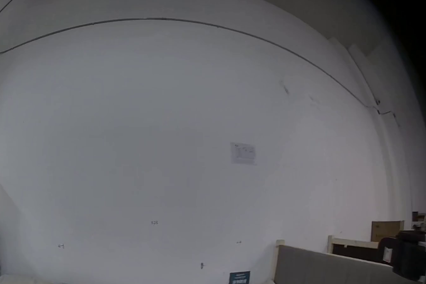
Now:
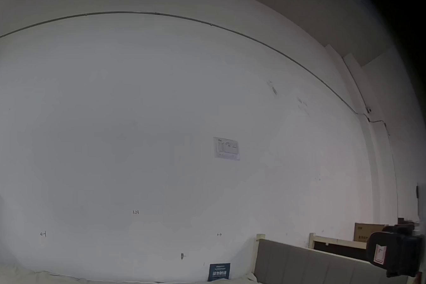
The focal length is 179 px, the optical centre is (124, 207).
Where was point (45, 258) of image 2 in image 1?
[63, 270]
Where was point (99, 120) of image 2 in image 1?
[113, 130]
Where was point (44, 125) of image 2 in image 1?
[59, 137]
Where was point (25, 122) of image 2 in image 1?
[40, 134]
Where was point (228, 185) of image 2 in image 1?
[246, 192]
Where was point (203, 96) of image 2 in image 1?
[216, 101]
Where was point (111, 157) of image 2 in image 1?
[128, 168]
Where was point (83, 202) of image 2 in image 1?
[101, 214]
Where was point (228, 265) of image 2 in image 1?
[248, 273]
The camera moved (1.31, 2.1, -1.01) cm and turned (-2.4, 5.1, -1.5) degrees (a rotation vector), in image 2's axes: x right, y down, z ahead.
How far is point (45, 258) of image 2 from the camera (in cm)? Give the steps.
Same point in image 1: (63, 270)
Lens distortion: too large to triangulate
Depth by eye ≈ 119.0 cm
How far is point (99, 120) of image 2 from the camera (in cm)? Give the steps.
Same point in image 1: (113, 130)
Lens distortion: too large to triangulate
Depth by eye ≈ 118.8 cm
